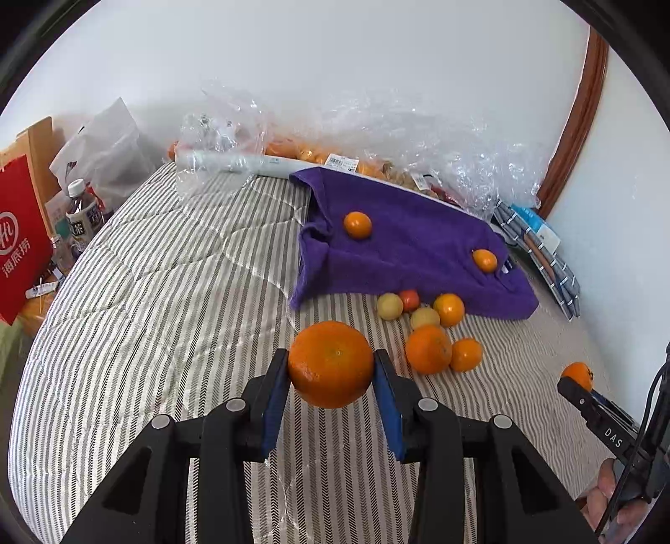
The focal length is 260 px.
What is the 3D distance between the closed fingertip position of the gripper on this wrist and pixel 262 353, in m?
0.07

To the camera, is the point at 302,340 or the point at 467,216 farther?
the point at 467,216

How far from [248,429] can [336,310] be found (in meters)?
0.17

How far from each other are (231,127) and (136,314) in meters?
0.28

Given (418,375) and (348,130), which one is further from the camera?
(348,130)

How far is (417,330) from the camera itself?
0.20 meters

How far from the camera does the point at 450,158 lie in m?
0.44

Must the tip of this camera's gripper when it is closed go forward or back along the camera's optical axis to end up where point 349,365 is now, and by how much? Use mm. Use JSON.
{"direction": "back", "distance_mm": 29}

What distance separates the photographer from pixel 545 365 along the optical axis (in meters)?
0.25

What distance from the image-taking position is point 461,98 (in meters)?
0.40

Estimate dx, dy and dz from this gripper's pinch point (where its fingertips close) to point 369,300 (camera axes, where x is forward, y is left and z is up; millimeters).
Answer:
(115, -37, 25)

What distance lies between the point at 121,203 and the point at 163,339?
39.7 centimetres

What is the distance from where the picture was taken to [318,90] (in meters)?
0.39

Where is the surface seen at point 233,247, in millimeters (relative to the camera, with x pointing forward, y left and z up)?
(250, 101, 43)

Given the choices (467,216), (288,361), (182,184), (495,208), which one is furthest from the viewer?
(495,208)

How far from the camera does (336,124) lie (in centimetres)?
42.2

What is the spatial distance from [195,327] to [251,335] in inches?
1.82

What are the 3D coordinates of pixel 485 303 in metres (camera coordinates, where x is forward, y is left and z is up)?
(0.259, -0.178, -0.016)

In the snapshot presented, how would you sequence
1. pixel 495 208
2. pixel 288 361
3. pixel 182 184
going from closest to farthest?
pixel 288 361 < pixel 182 184 < pixel 495 208

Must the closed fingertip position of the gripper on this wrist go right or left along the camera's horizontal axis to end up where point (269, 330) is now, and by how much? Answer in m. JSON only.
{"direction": "left", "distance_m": 0.047}

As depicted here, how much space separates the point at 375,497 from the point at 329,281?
0.590 feet

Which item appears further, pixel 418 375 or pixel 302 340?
pixel 418 375

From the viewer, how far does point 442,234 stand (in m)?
0.37

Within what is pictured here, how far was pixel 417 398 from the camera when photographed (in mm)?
81

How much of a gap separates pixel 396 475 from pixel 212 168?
1.300 feet

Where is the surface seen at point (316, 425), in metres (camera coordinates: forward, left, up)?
(0.152, 0.009, -0.089)

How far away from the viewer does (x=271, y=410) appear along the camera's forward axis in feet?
0.25
